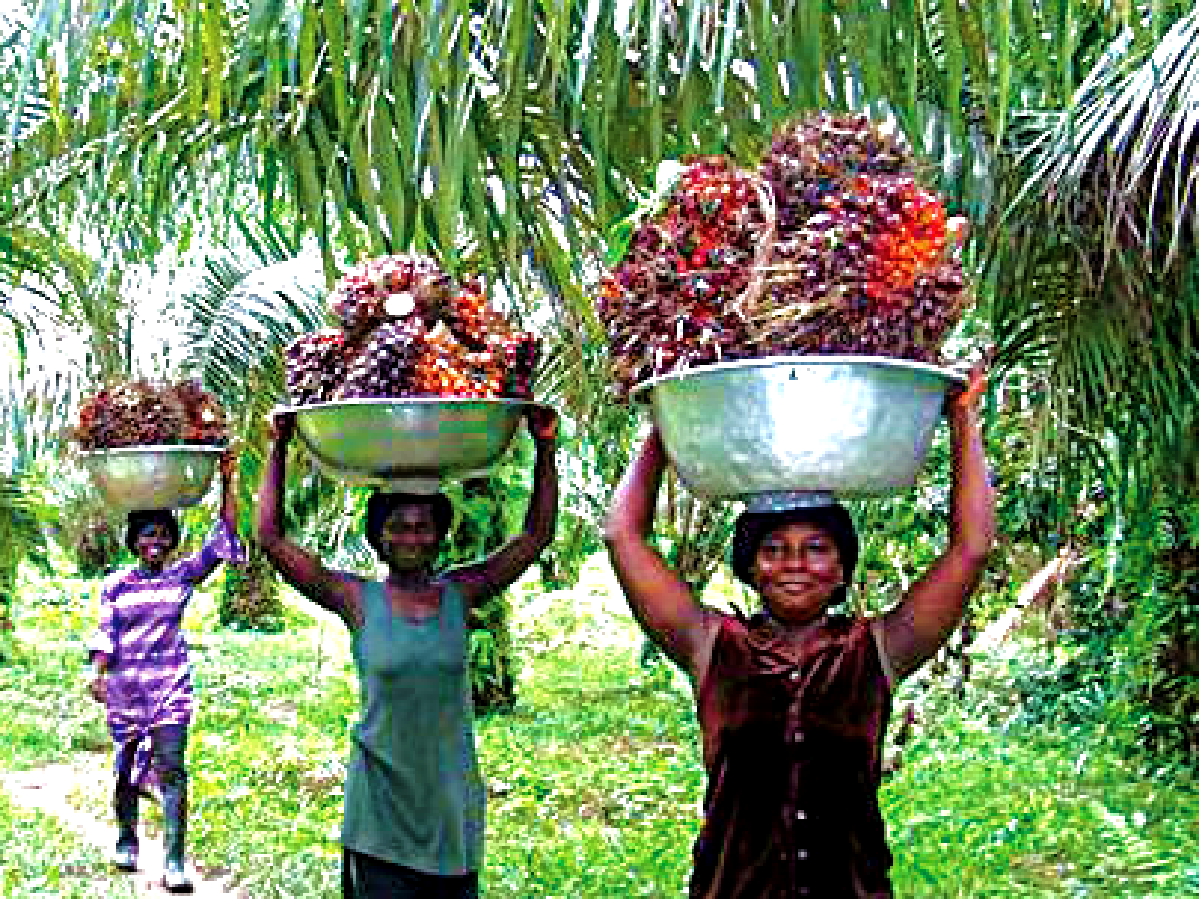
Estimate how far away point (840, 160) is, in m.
2.551
